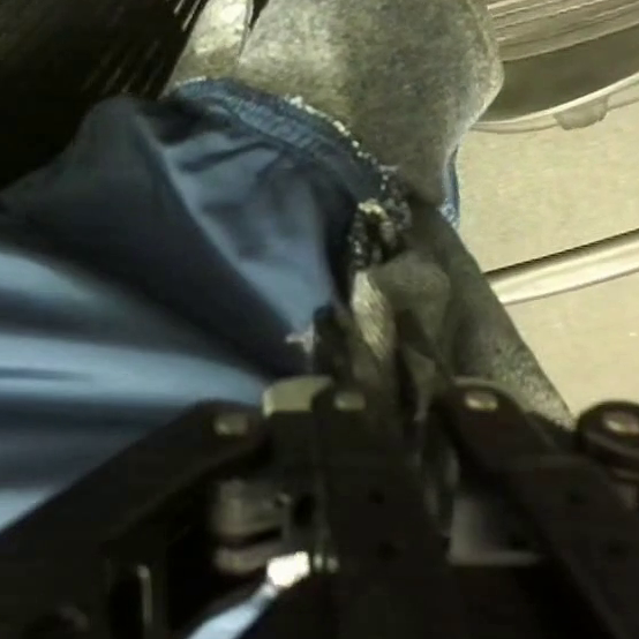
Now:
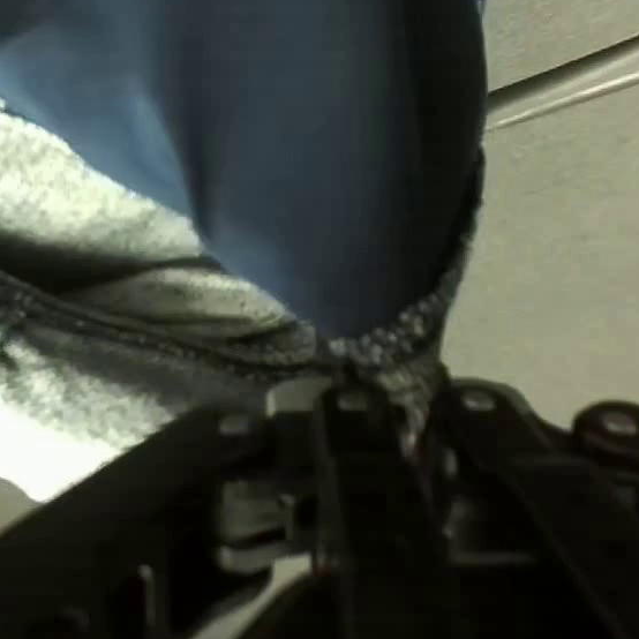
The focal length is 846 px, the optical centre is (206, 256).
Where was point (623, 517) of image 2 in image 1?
on the gripper
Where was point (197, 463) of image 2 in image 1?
on the gripper
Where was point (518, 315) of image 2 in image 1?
hidden
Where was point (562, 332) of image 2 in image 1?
hidden
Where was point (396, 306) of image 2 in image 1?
moved
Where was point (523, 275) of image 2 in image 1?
hidden
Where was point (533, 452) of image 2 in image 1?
on the gripper
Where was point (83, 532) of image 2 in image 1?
on the gripper
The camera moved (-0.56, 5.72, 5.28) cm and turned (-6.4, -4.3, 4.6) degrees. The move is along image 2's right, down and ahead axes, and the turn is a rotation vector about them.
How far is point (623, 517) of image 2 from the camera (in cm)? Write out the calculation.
Match in image 1: it moves with the camera, so can't triangulate
Depth by eye ≈ 9.3 cm
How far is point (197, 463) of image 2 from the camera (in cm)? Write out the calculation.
Match in image 1: it moves with the camera, so can't triangulate
Depth by eye ≈ 11.1 cm
